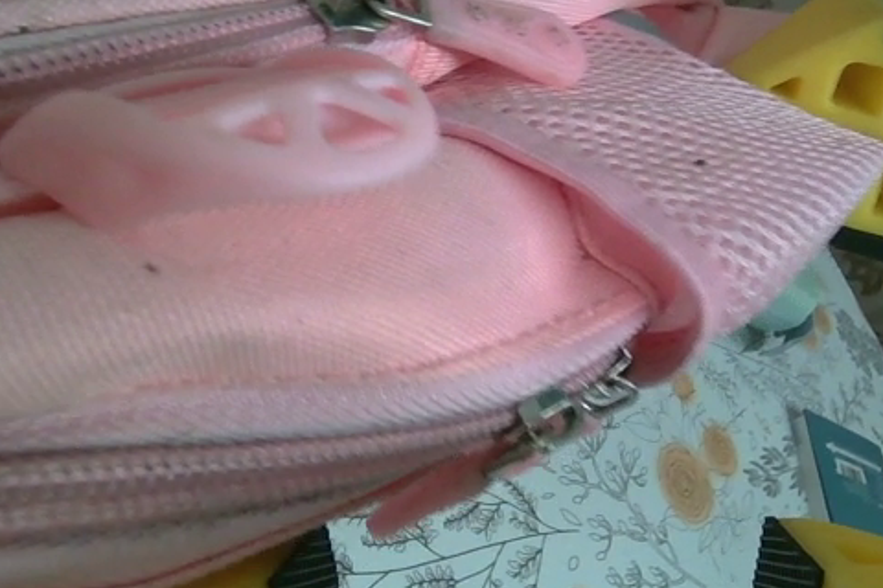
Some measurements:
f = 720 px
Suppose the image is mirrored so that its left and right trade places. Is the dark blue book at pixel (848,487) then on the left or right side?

left

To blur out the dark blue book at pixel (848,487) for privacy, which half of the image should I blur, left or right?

right

